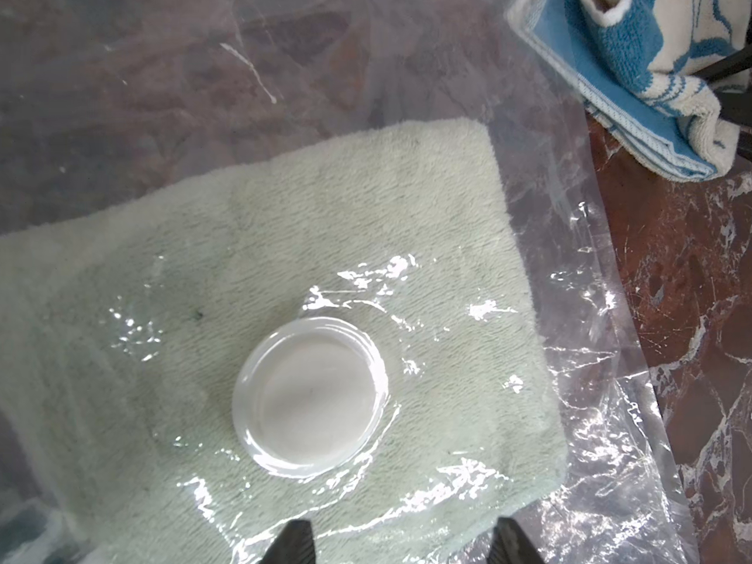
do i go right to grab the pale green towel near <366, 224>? no
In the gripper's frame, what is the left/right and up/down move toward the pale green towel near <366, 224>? left by 1.5 centimeters, up by 4.5 centimeters
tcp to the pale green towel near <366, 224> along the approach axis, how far approximately 10.4 centimeters
